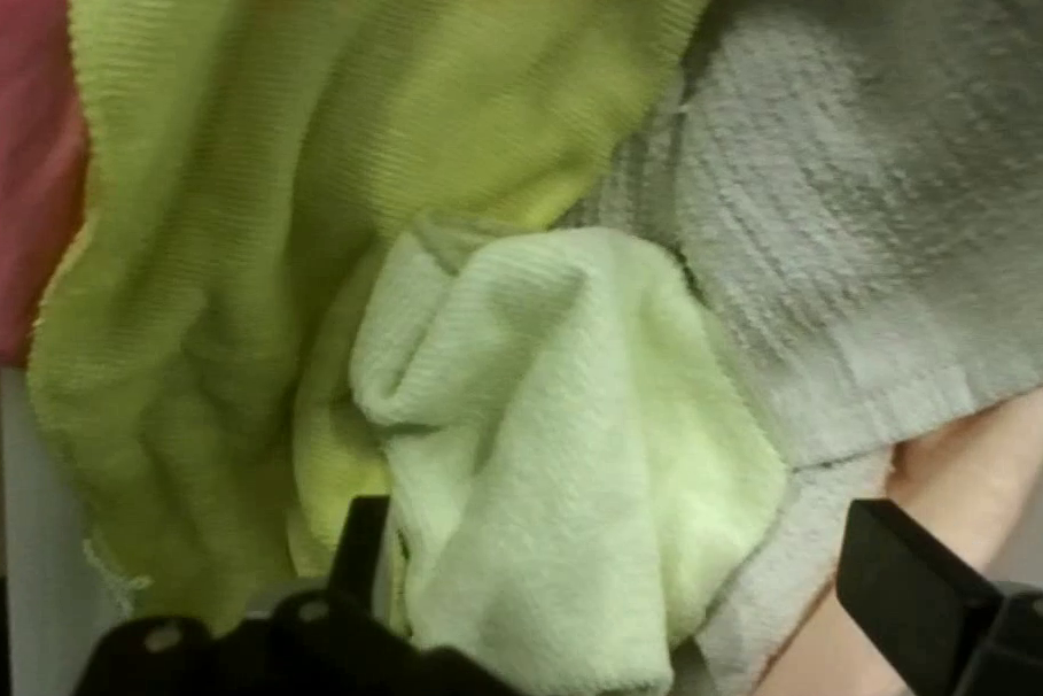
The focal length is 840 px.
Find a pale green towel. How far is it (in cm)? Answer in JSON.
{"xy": [571, 454], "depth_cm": 18.4}
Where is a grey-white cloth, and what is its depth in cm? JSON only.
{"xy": [894, 223], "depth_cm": 19.2}
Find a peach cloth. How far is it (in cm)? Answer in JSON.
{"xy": [838, 664], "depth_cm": 18.9}
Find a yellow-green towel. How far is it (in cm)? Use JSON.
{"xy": [184, 338], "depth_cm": 21.0}
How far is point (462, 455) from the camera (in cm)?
21.2
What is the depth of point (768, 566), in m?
0.200
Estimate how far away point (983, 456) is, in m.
0.189
